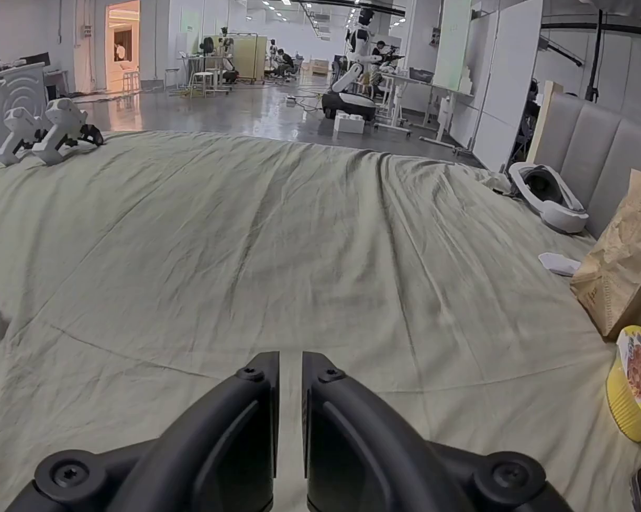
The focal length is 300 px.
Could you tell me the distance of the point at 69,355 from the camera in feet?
0.673

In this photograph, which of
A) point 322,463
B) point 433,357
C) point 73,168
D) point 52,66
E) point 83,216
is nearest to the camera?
point 322,463

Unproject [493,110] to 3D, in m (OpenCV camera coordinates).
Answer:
(1.813, -1.443, 2.507)

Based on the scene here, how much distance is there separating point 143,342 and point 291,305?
0.522ft

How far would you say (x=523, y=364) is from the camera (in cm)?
28.8

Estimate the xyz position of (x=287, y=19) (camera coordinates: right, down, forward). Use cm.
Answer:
(-60.7, -519.7, 514.6)

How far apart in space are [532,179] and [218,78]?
19.670 feet

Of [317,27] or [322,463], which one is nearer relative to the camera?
[322,463]

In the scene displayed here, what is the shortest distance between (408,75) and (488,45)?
119.8cm

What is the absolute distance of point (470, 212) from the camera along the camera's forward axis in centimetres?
59.7

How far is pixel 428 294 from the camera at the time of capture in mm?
369

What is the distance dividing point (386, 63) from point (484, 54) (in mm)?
1312

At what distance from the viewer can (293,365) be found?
261 millimetres

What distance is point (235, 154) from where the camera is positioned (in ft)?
2.256

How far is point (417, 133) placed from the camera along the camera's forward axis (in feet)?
12.387

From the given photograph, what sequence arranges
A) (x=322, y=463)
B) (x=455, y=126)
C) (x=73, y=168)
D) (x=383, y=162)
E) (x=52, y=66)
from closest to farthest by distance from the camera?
(x=322, y=463)
(x=73, y=168)
(x=383, y=162)
(x=455, y=126)
(x=52, y=66)

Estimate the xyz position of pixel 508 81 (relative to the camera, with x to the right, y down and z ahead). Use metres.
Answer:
(1.829, -1.582, 2.150)

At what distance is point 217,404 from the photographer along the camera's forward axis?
0.240ft

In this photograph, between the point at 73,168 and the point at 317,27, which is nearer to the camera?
the point at 73,168

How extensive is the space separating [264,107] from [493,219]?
167.70 inches

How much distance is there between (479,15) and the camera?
2.616 metres

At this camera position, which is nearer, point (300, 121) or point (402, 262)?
point (402, 262)

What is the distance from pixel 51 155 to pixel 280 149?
0.654 metres
